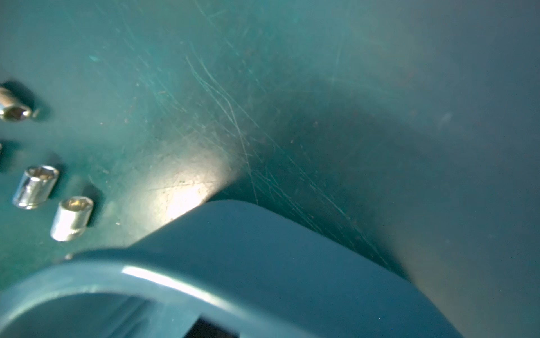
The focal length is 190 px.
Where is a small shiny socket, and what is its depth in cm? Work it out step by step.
Position in the image: (74, 210)
Edges: (64, 241), (79, 196)
Span in the image = √((79 - 64)² + (241 - 196)²) = 47 px
Physical span ≈ 2.6 cm
Depth = focal length × physical span / span in the image = 190 × 2.6 / 47 = 10.5 cm
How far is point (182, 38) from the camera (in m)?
0.091
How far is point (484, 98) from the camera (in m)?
0.079
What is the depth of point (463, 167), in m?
0.083
